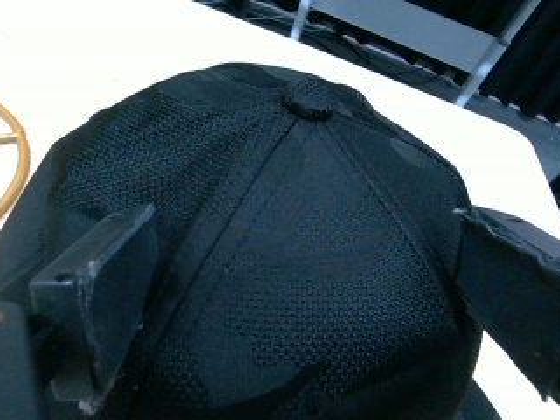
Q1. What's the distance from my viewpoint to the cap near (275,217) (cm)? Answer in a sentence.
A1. The camera is separated from the cap near (275,217) by 9.1 centimetres.

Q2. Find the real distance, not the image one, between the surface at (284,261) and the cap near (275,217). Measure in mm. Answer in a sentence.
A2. The vector from the surface at (284,261) to the cap near (275,217) has a length of 11 millimetres.

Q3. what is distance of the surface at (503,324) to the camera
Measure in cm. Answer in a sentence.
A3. Looking through the camera, the surface at (503,324) is about 7.8 centimetres away.

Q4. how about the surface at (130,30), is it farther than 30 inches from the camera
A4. No

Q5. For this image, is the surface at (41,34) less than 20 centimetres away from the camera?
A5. No

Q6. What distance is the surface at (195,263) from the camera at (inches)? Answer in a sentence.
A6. From where the picture was taken, the surface at (195,263) is about 3.3 inches away.

